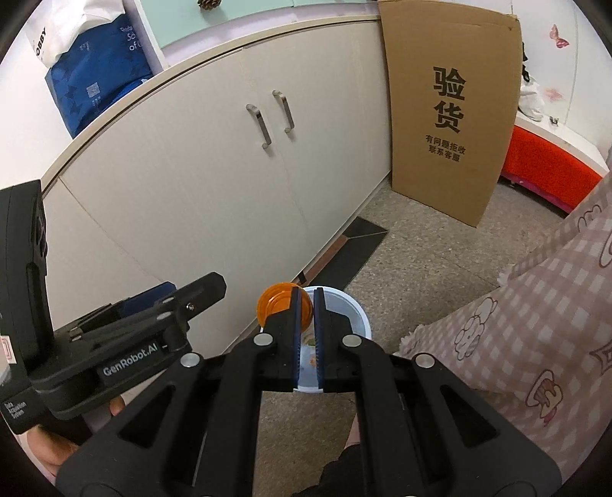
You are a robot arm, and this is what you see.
What's the range from the camera to the spot at column 289, row 101, in cm? -> 46
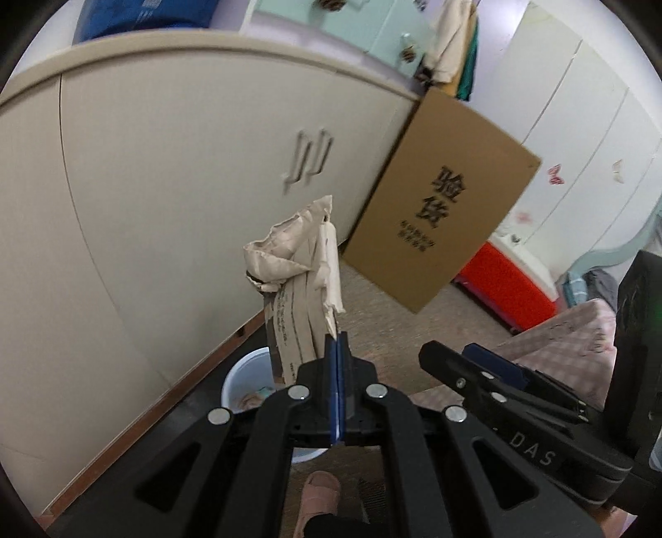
What's the range from the camera to the cabinet at column 166, row 186, in cm? -> 23
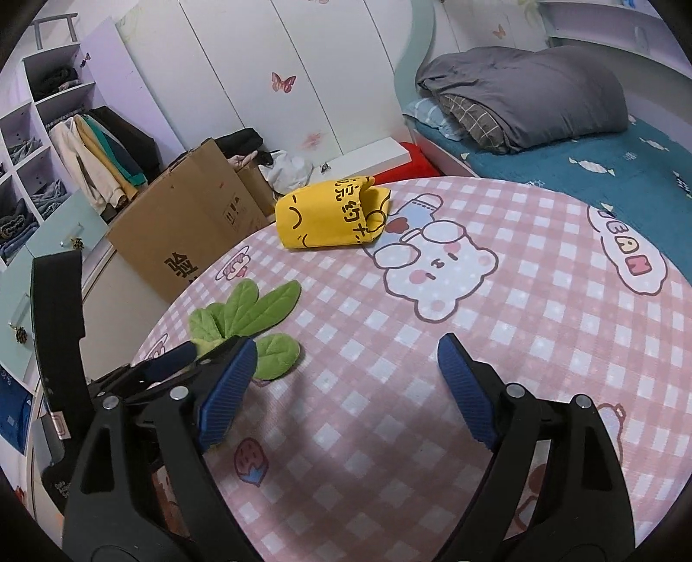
What's the range from the camera to the spot at column 150, row 171, in cm? -> 89
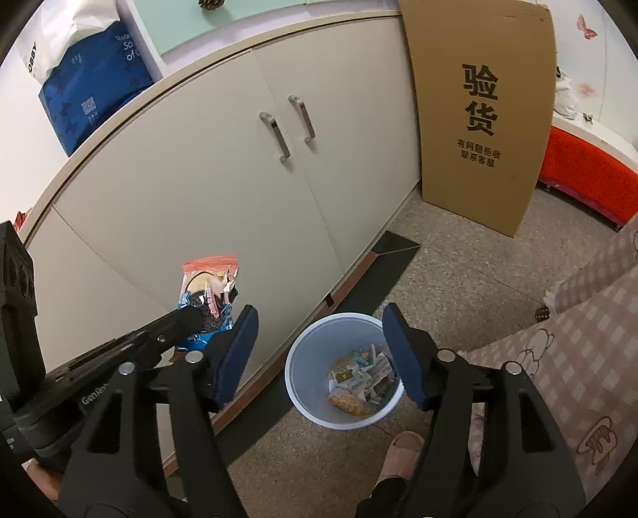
What's the range from the camera to the speckled floor at column 459, row 287, in cm? -> 72
